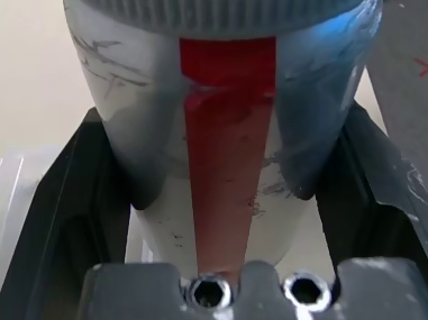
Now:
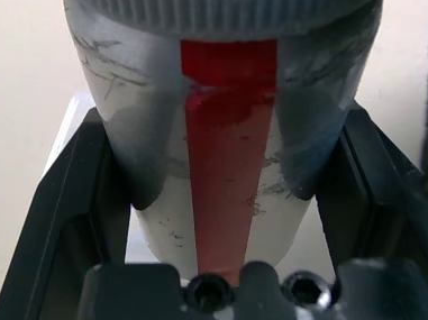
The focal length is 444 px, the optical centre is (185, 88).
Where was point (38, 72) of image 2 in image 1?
out of view
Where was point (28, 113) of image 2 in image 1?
out of view
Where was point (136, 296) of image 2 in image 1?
on the gripper
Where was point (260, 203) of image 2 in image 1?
on the gripper
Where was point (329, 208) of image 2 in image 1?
on the gripper
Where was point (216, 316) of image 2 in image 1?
on the gripper
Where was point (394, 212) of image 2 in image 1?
on the gripper
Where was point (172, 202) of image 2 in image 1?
on the gripper
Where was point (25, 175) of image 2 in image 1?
out of view
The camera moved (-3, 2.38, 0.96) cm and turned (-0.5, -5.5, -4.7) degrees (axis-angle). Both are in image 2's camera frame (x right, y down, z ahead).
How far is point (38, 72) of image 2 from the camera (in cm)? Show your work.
Match in image 1: out of view, so can't triangulate
Depth by eye ≈ 34.1 cm
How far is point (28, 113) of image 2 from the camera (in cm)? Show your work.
Match in image 1: out of view, so can't triangulate
Depth by eye ≈ 31.4 cm
